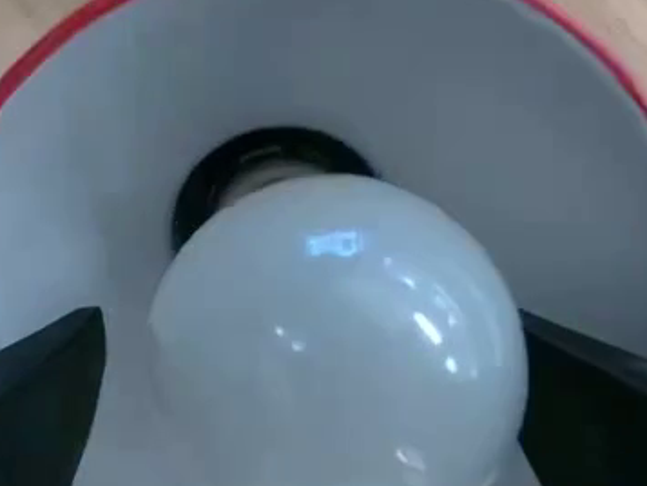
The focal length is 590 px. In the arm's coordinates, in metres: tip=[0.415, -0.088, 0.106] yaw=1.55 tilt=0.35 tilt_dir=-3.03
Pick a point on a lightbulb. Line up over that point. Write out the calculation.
Lightbulb: pixel (334, 363)
Where the gripper would land: (300, 329)
Gap right in the image ≈ 0.004 m
Gap up in the image ≈ -0.001 m
Image right, in the arm's axes = (cos(yaw), sin(yaw)) = (cos(1.55), sin(1.55)) = (0.021, 1.000)
Image up, in the arm's axes = (-sin(yaw), cos(yaw)) = (-1.000, 0.021)
Move = gap right × image right + gap up × image up = 0.004 × (0.021, 1.000) + (-0.001) × (-1.000, 0.021) = (0.001, 0.004) m
Target = tip + move = (0.415, -0.088) + (0.001, 0.004) = (0.416, -0.084) m
Distance to move = √(0.001² + 0.004²) = 0.004 m
Lined up already (within 0.02 m)? 0.004 < 0.02, so yes
